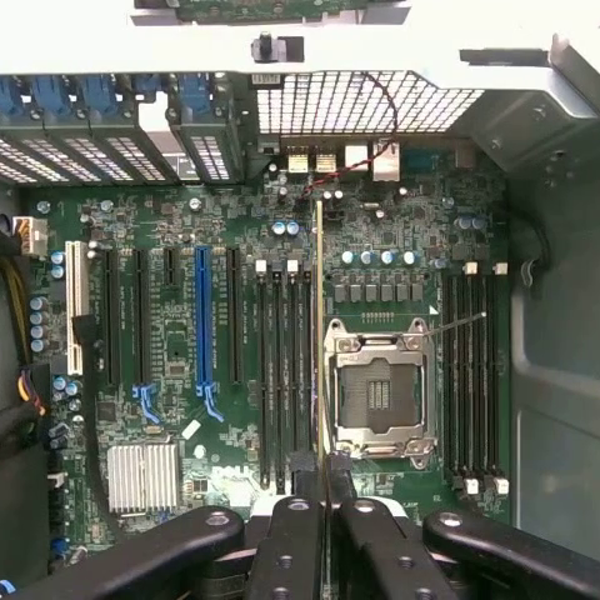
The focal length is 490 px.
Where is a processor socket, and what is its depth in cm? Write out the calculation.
Position in the image: (380, 374)
Endpoints: (379, 333), (381, 458)
Size in pixels = sqrt((381 - 379)^2 + (458 - 333)^2) = 125 px
Physical size ≈ 8.4 cm
Distance from the camera = focal length * physical size / size in pixels = 490 * 8.4 / 125 = 32.9 cm
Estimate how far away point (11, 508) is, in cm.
26.6
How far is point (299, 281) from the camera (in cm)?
33.0
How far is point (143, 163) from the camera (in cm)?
27.8
